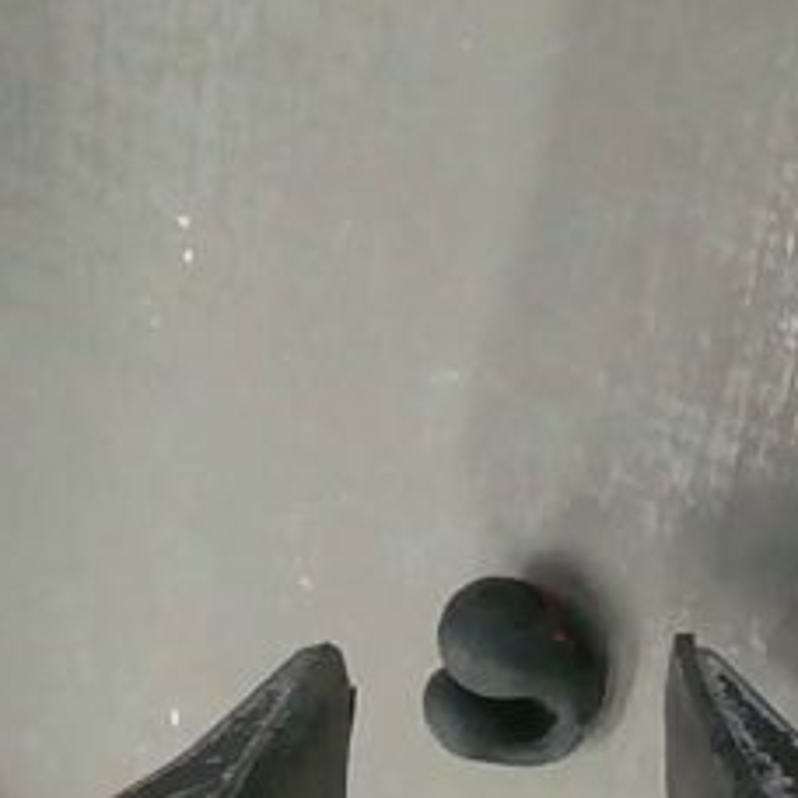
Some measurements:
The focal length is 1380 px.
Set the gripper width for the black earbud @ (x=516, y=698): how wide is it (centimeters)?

About 2 cm

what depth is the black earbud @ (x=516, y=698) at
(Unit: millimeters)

About 171 mm

